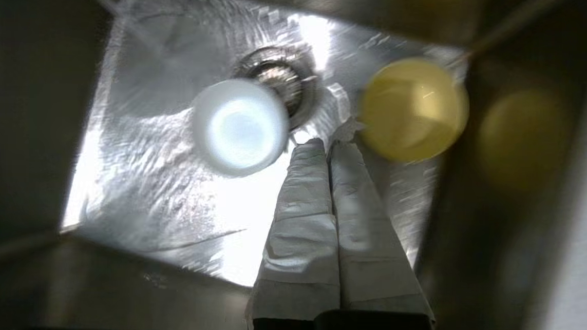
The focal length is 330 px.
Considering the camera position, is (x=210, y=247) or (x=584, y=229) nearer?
(x=584, y=229)

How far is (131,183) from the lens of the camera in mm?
444

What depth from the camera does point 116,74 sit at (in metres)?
0.448

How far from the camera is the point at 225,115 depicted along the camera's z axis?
1.395ft

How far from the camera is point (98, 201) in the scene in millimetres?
449

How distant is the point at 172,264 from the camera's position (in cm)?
44.2

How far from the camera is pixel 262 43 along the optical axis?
1.430ft

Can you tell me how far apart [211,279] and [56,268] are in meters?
0.183

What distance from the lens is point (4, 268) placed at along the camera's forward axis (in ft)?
1.199

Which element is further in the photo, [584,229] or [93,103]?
[93,103]

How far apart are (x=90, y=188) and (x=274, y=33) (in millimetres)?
327

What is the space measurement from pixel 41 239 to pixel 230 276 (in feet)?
0.806

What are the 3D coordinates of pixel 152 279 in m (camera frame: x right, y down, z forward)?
(-0.179, 0.146, 0.414)

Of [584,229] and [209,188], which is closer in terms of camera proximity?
[584,229]

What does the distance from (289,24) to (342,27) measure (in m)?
0.069

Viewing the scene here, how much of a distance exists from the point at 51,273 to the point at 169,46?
31.4cm

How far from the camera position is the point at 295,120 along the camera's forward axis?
42.9 centimetres

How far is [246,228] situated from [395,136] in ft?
0.746

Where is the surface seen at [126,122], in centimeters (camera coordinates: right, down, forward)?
(-22.6, -5.7, 44.4)

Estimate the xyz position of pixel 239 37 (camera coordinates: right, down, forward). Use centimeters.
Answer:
(-7.2, -16.7, 43.7)

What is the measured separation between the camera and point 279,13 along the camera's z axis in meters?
0.435
